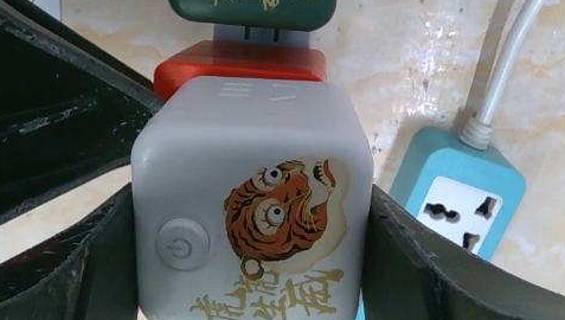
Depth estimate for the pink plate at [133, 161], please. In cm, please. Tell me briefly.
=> I don't see a pink plate.
Find the white cube socket. Give the pixel, then the depth in cm.
=> [249, 208], 11.8 centimetres
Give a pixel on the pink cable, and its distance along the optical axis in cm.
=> I can't find the pink cable in this picture.
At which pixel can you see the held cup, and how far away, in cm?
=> I can't spot any held cup.
